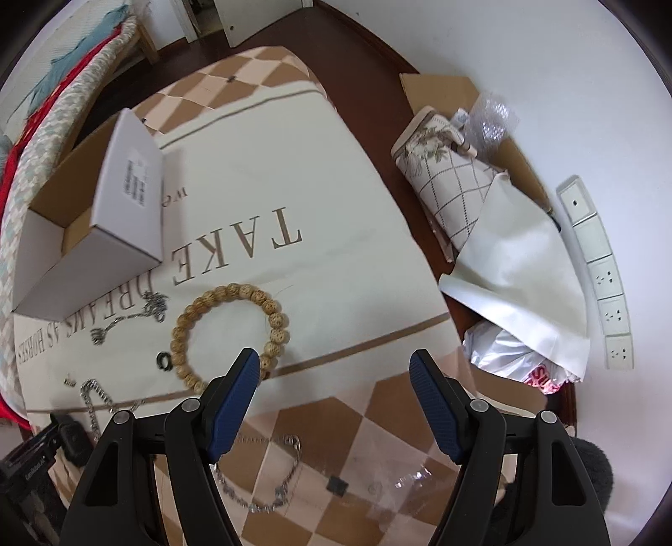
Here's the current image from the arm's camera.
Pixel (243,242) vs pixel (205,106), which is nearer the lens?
Pixel (243,242).

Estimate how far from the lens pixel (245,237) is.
~6.4 inches.

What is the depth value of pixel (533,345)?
~14.9 inches.

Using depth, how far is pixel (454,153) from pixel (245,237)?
~19.4 inches.

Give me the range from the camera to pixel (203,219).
~6.6 inches.

